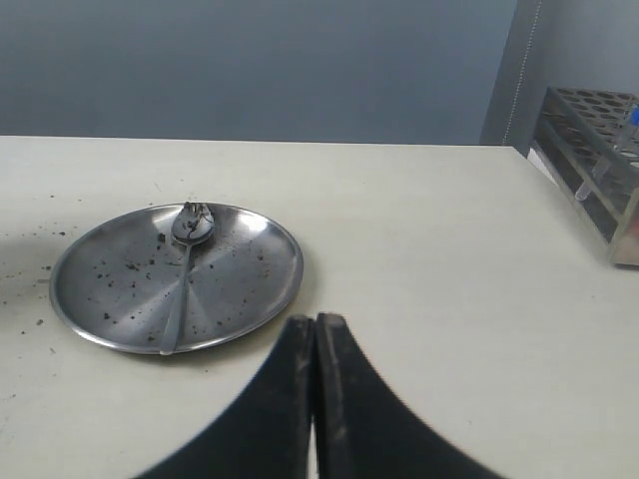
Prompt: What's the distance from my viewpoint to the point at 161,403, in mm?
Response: Its depth is about 327mm.

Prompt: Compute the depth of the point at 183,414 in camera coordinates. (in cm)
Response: That's 32.1cm.

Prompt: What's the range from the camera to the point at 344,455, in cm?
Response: That's 6.4cm.

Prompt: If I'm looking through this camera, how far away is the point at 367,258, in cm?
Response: Depth: 47.2cm.

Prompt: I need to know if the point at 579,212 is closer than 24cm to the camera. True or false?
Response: false

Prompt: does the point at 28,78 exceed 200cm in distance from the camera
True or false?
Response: false

